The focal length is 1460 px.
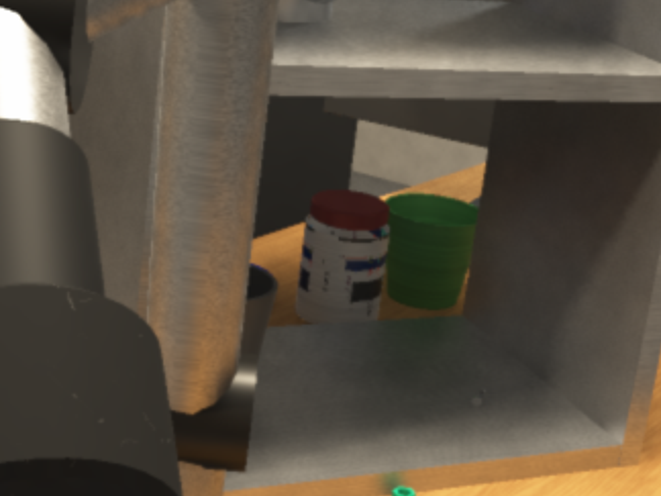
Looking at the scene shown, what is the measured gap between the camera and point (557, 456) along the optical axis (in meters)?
0.991

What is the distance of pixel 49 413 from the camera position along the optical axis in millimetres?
357

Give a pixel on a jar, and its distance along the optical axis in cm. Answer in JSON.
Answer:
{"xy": [343, 258], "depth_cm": 116.1}

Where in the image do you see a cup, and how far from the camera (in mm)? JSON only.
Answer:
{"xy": [429, 250], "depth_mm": 1233}

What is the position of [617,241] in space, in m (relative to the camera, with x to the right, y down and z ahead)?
(0.199, -0.004, 1.008)

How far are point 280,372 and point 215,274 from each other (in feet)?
1.343

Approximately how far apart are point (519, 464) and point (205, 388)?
1.118ft

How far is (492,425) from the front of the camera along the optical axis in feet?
3.340

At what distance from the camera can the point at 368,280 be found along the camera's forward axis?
1.174 meters

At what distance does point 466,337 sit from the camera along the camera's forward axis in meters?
1.164

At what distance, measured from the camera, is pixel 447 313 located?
1258mm

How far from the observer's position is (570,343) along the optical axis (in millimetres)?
1066

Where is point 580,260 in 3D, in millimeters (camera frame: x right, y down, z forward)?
(180, 9, 1050)

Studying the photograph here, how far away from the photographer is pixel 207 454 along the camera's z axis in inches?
28.32

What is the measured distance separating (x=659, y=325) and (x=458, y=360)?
0.186 metres
